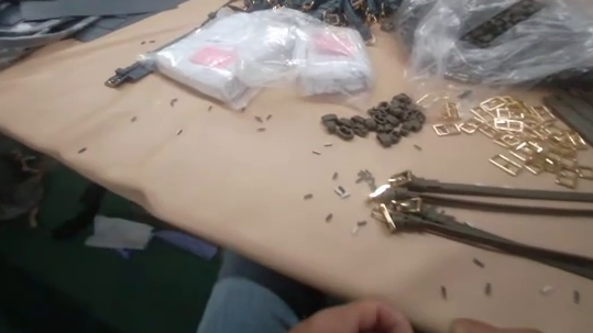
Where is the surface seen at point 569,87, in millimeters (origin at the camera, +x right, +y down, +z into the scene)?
(368, -141, 462)

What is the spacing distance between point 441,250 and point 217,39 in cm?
44.1

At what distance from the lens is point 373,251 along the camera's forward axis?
0.364 metres

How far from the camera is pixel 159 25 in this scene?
1.972 ft

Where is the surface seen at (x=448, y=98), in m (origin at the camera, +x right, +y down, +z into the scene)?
(0.201, -0.119, 0.452)

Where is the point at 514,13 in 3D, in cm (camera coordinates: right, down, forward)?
(33.5, -30.4, 47.6)

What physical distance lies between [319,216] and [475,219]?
149 mm

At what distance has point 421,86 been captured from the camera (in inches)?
17.62

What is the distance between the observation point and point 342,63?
434 mm

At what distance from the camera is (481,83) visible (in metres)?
0.436

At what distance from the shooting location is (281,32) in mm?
446

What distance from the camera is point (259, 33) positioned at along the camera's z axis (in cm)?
45.8

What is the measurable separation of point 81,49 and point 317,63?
43.2 centimetres

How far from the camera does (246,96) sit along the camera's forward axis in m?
0.461

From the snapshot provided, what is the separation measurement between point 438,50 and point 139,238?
41.33 inches

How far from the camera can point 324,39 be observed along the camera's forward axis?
44.8 centimetres
